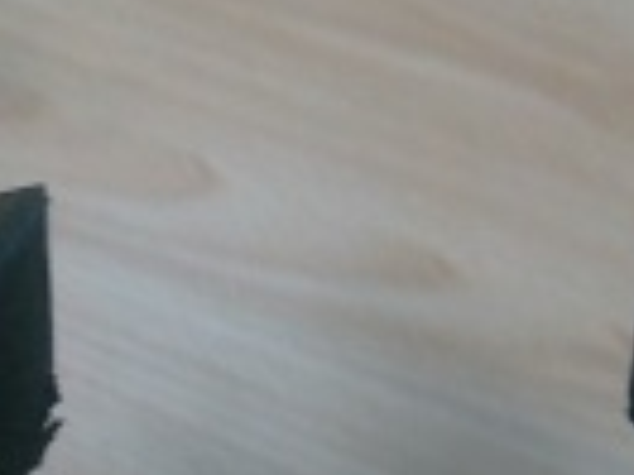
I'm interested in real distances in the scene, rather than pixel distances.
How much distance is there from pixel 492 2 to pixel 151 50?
0.253 feet

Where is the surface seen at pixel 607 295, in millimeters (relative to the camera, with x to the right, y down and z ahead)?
(52, 10, 193)

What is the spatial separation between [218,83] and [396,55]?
0.039 meters

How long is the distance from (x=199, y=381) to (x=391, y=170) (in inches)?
2.33

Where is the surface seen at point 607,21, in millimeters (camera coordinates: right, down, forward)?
(64, -48, 235)

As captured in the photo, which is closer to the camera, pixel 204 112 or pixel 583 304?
pixel 583 304

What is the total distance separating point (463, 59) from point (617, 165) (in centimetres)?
4.0

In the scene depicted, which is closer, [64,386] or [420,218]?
[64,386]

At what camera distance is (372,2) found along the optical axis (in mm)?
236

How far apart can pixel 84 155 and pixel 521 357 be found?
0.093 meters

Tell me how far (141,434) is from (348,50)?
98 millimetres

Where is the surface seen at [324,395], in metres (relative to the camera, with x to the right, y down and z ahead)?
(0.001, 0.027, 0.178)

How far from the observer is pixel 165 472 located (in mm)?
169

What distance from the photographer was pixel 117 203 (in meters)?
0.201

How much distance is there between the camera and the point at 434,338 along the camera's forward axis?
0.186 metres

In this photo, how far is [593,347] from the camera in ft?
0.610

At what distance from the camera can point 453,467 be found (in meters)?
0.172

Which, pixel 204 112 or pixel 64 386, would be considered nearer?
pixel 64 386

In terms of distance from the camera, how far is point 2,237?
0.088 m

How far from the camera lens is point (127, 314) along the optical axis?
0.186 meters

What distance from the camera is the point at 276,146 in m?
0.210
